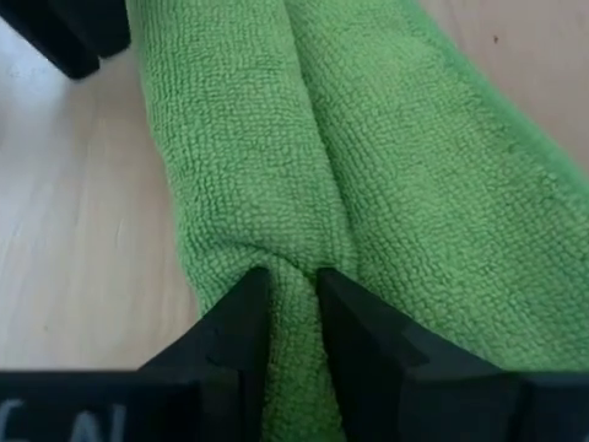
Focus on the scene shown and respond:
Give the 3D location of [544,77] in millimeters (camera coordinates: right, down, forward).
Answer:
(70, -40, 116)

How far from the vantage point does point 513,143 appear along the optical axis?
4.33 inches

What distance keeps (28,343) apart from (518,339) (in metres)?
0.14

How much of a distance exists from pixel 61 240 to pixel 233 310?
94mm

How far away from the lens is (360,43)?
13.1 centimetres

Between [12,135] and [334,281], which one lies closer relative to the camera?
[334,281]

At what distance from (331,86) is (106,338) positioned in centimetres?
10.6

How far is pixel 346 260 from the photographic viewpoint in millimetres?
106

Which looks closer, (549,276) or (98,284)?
(549,276)

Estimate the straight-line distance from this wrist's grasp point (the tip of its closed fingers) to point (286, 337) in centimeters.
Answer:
1.7

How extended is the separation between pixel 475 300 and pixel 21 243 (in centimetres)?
15.1

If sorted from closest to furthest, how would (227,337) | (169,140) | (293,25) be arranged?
1. (227,337)
2. (169,140)
3. (293,25)

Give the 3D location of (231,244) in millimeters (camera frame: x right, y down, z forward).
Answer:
(-17, 6, 105)

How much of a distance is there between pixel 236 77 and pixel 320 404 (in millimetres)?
92

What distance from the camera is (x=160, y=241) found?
126mm

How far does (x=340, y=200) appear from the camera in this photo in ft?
0.36

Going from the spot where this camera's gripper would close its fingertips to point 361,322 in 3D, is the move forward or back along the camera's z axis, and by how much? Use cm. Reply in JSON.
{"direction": "back", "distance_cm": 3.4}

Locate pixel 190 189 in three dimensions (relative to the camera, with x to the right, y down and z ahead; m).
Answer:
(-0.029, -0.009, 0.109)

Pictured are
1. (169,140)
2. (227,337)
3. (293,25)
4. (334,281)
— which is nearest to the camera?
(227,337)

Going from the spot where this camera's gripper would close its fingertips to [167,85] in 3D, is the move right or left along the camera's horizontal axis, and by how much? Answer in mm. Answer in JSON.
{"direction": "left", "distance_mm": 41}

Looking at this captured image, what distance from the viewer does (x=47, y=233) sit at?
0.14m

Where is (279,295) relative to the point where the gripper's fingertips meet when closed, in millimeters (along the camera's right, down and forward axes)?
(-6, 0, -11)

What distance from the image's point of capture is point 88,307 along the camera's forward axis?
12.4 cm

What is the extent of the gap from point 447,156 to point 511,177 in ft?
0.06

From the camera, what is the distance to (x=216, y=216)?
0.343 ft

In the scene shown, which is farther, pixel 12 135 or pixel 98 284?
pixel 12 135

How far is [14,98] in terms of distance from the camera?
167 millimetres
